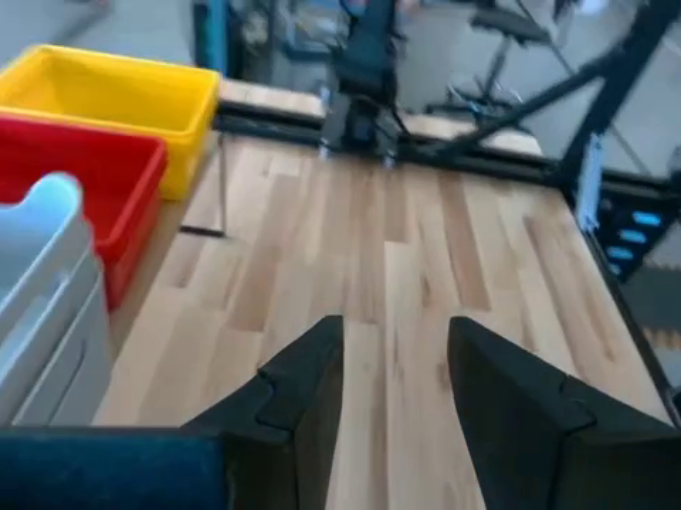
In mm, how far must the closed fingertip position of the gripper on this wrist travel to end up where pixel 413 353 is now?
398

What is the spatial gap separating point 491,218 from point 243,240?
372 millimetres

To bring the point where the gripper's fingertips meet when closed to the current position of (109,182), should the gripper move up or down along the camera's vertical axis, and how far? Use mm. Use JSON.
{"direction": "up", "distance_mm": 75}

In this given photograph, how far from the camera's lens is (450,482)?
1.309ft

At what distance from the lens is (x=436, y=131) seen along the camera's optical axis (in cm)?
75.7

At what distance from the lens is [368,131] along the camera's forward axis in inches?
29.25

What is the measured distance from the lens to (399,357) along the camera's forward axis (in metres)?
0.487

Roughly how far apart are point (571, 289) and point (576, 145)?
0.274m

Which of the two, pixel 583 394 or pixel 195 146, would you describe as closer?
pixel 583 394

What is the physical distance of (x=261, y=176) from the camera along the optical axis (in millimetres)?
680

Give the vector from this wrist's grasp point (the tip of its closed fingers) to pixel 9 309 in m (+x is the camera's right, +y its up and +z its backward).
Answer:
(-0.122, 0.002, -0.043)

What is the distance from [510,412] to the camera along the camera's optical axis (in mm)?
73

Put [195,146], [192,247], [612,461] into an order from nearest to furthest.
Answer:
1. [612,461]
2. [195,146]
3. [192,247]

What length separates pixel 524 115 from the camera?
2.317ft

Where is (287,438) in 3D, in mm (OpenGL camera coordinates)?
(-6, -22, -55)

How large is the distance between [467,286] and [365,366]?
0.616ft

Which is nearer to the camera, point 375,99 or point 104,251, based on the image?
point 104,251

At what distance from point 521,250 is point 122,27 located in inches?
111.69

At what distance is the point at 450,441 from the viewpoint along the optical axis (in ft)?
1.402

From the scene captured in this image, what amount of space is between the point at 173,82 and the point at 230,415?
1.461 feet

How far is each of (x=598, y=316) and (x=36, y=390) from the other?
0.598m

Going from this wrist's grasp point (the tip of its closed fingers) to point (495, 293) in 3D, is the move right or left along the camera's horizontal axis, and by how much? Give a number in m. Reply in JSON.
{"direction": "right", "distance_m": 0.183}

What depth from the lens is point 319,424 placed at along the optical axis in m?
0.073

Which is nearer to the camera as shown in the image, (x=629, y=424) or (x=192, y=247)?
(x=629, y=424)

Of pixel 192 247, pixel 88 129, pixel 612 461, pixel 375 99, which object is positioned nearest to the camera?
pixel 612 461

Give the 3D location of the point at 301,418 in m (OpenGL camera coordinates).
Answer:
(-0.005, -0.022, -0.061)

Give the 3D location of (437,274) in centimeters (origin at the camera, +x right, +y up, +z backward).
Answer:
(12.6, -2.5, -58.7)
